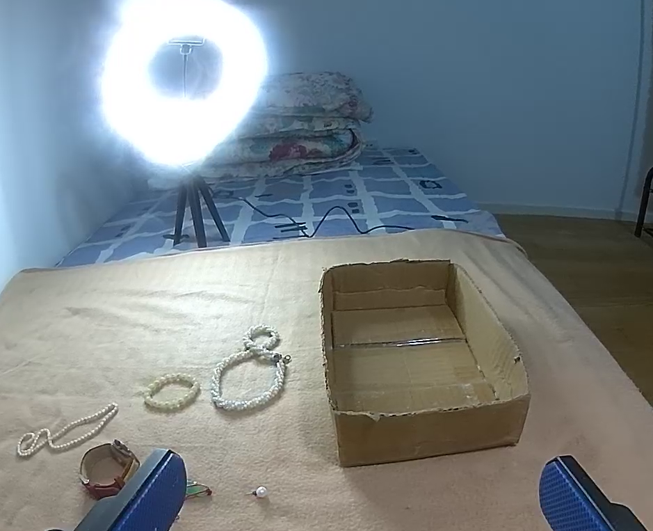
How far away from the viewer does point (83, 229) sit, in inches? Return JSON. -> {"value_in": 40.0}
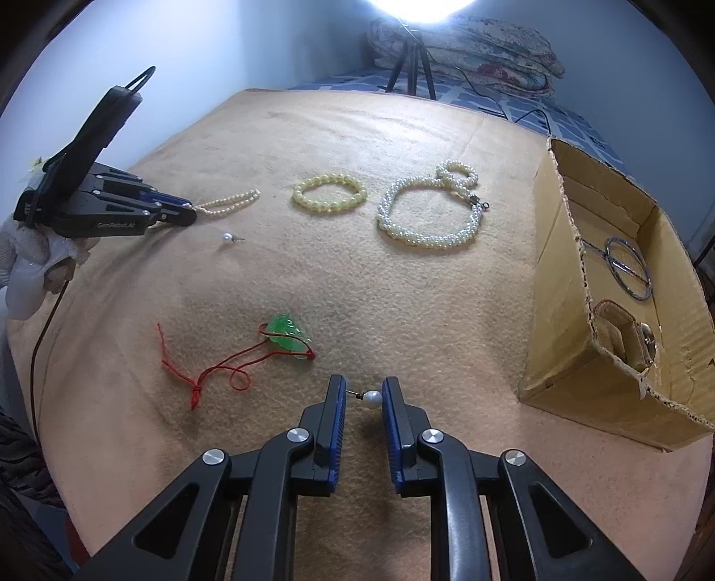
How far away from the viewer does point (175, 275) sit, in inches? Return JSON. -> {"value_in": 7.0}
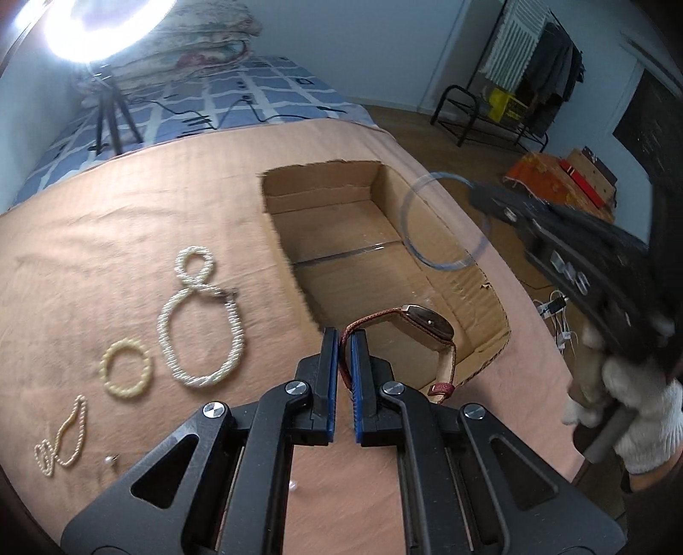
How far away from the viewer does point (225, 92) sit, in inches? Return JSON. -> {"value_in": 23.1}
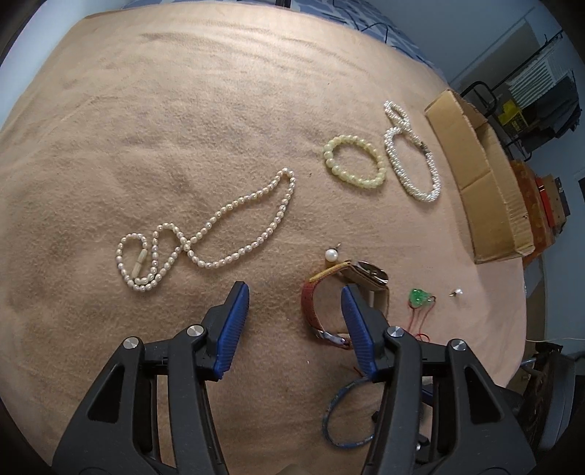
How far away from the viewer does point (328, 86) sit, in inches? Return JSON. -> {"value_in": 8.5}
